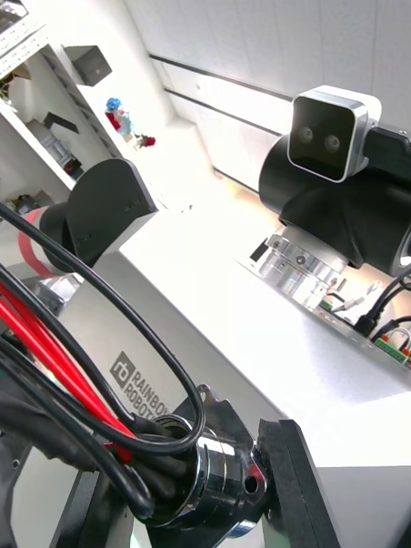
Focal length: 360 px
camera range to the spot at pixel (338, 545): 0.06 m
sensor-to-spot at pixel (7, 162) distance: 2.73 m
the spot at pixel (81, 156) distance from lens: 2.92 m
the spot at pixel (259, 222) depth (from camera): 3.32 m
